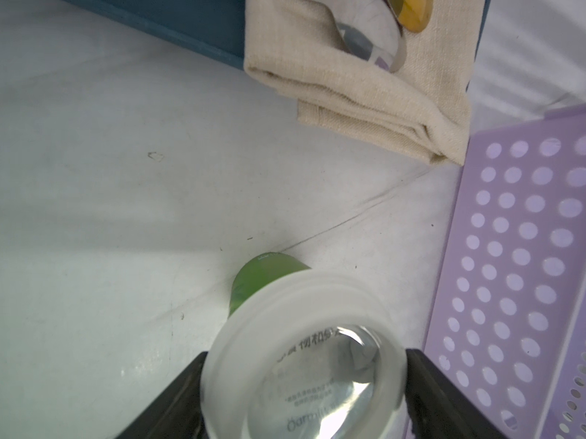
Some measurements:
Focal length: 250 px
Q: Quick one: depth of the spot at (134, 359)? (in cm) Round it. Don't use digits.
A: Thirteen centimetres
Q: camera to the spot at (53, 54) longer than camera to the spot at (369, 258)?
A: No
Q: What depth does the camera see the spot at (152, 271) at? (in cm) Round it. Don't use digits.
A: Twelve centimetres
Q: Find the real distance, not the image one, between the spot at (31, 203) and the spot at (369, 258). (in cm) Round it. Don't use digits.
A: Seventeen centimetres
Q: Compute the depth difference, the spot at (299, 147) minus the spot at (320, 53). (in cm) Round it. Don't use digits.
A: Four centimetres
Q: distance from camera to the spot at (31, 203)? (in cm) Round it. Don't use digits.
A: Ten centimetres
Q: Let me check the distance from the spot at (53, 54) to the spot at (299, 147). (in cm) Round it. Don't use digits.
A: Ten centimetres
